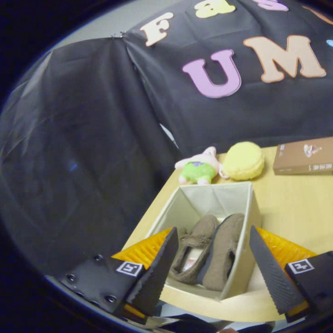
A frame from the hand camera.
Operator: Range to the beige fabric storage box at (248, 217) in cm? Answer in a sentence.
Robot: Its depth is about 21.8 cm.
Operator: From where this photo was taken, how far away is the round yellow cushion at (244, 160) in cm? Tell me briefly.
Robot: Estimated at 48.0 cm.
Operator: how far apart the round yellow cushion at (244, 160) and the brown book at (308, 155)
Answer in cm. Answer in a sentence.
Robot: It's about 24.7 cm.
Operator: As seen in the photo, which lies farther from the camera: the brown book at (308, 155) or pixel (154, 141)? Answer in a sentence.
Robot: That's pixel (154, 141).
